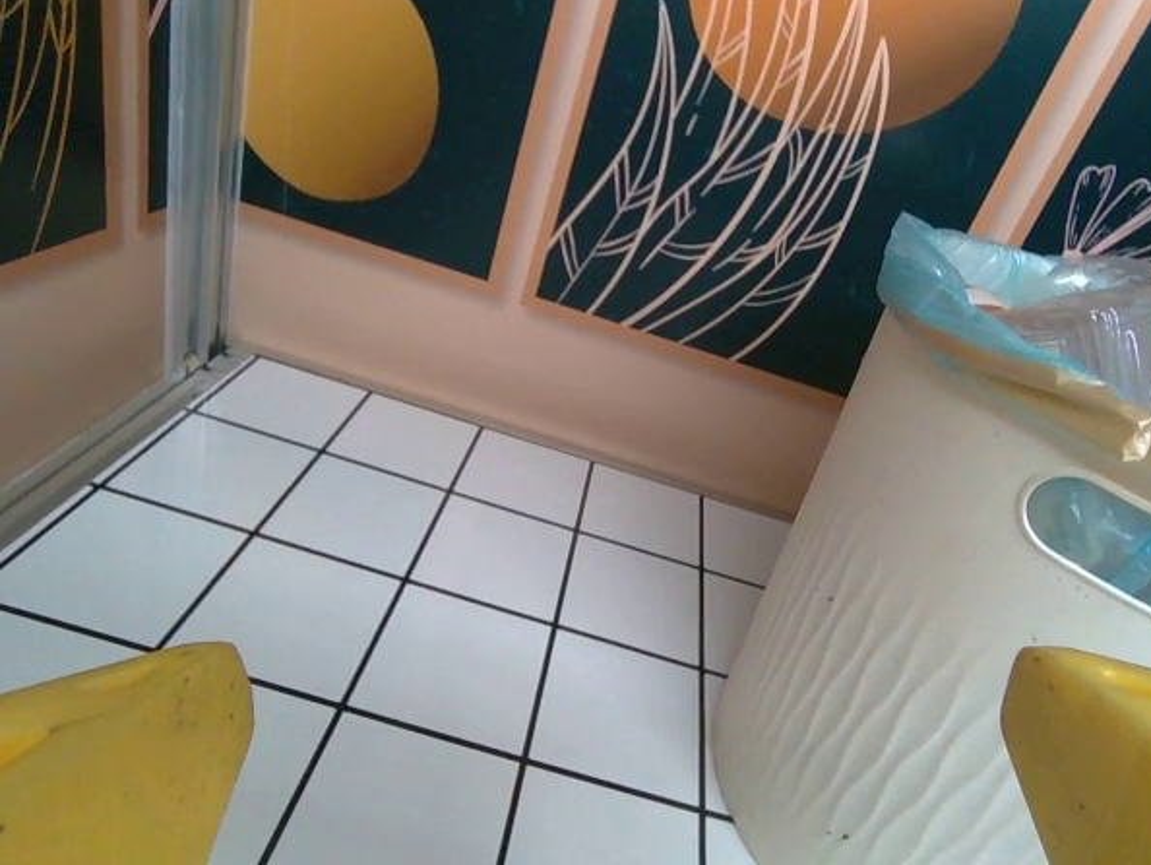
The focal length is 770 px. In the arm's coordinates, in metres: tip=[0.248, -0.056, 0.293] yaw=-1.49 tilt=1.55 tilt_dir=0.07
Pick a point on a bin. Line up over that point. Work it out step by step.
Bin: pixel (859, 743)
Spot straight below the gripper: below the image
Error right in the image ≈ 0.155 m
Error up in the image ≈ 0.148 m
Image right, in the arm's axes = (cos(yaw), sin(yaw)) = (cos(-1.49), sin(-1.49)) = (0.081, -0.997)
Image up, in the arm's axes = (-sin(yaw), cos(yaw)) = (0.997, 0.081)
Move = error right · image right + error up · image up = 0.155 · (0.081, -0.997) + 0.148 · (0.997, 0.081) = (0.160, -0.143) m
New position = tip + move = (0.248, -0.056) + (0.160, -0.143) = (0.408, -0.199) m
Distance to move = √(0.160² + (-0.143)²) = 0.215 m
Lined up before the move (within 0.02 m)? 0.215 ≥ 0.02, so no
